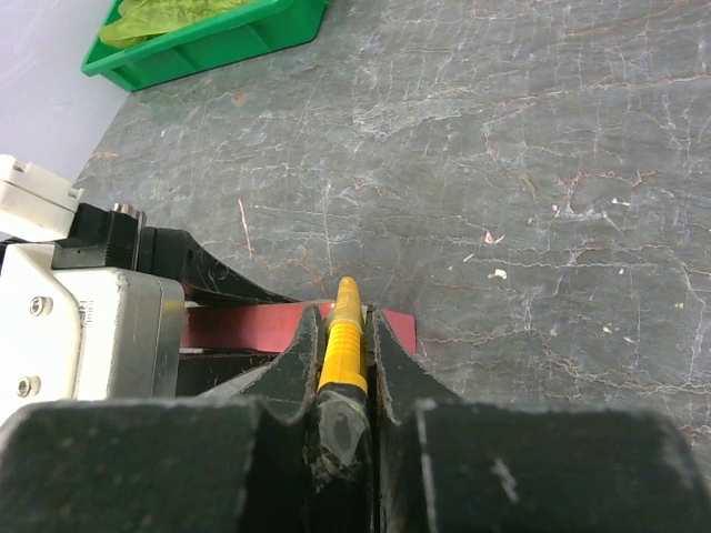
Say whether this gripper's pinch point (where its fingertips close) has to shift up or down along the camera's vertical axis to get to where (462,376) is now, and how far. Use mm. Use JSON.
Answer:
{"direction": "down", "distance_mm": 46}

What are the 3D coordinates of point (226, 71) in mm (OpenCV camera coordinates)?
(-150, -230, 506)

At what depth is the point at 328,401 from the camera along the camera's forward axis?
0.256 ft

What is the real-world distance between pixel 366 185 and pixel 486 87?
0.113 metres

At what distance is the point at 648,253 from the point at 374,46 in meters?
0.289

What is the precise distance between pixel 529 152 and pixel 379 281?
13.0 centimetres

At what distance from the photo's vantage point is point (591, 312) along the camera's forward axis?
0.758ft

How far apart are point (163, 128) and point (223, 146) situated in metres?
0.134

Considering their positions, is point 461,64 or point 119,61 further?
point 119,61

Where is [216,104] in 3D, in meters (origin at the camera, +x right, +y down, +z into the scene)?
(-0.156, -0.185, 0.492)

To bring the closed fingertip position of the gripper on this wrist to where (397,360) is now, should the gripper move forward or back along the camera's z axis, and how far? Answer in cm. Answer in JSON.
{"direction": "back", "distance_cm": 5.1}

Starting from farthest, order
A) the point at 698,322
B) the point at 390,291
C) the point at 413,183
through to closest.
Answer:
1. the point at 413,183
2. the point at 390,291
3. the point at 698,322

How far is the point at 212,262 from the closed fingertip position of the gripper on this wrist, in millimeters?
86

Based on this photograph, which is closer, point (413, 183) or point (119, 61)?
point (413, 183)

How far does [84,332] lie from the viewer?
0.356 ft

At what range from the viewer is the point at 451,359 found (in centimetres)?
25.9

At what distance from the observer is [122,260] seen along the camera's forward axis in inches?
4.70

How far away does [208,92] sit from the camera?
51.0cm

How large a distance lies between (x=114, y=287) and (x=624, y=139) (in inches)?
10.88

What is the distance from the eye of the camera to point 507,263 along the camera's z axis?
263mm

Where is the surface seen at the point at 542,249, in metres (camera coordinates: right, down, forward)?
(0.112, -0.011, 0.255)

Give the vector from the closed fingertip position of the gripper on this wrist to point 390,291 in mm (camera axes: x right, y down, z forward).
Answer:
(27, -2, 147)

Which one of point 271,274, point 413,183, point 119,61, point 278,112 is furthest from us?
point 119,61

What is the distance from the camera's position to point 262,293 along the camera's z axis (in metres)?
0.237

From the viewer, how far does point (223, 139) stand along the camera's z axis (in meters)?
0.459

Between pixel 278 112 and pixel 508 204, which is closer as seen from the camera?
pixel 508 204
